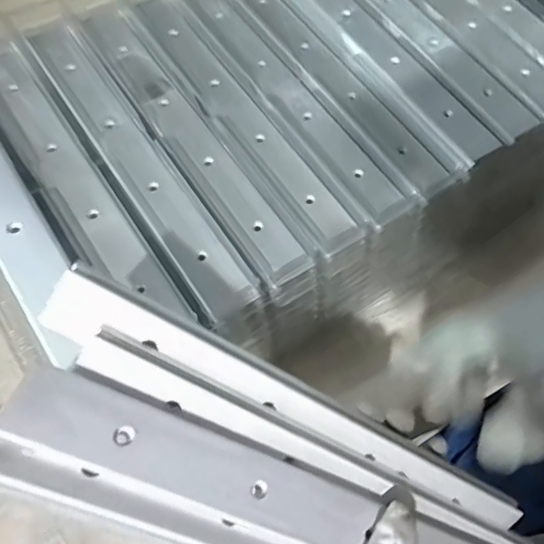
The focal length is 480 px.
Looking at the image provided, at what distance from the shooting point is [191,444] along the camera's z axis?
211mm

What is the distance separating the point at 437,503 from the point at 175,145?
27.3 centimetres

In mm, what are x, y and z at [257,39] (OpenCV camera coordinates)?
(-7, -171, 388)

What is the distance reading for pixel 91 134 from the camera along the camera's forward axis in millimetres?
347

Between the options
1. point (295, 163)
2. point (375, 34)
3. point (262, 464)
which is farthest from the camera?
point (375, 34)

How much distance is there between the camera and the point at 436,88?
1.130 ft

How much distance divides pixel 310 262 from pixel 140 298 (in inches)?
4.32

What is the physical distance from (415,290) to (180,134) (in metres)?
0.212

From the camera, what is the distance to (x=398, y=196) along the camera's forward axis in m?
0.318

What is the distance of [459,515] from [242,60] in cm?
33.9

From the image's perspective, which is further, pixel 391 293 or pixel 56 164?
pixel 391 293

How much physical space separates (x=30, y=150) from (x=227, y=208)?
0.128 metres

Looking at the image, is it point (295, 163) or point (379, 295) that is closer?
point (295, 163)

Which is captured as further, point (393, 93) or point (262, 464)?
point (393, 93)

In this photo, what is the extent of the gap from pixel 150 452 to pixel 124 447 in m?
0.011

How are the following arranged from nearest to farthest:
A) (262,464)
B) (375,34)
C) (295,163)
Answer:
(262,464)
(295,163)
(375,34)

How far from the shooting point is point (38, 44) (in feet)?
1.252

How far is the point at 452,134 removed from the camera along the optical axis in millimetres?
326

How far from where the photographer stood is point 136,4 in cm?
40.0

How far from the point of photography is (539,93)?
1.122 feet

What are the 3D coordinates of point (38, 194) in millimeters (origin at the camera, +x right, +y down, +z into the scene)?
(-135, -44, 323)

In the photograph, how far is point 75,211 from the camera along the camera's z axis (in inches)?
12.54

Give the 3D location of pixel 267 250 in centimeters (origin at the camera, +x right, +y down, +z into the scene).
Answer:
(-0.1, -1.2, 30.2)
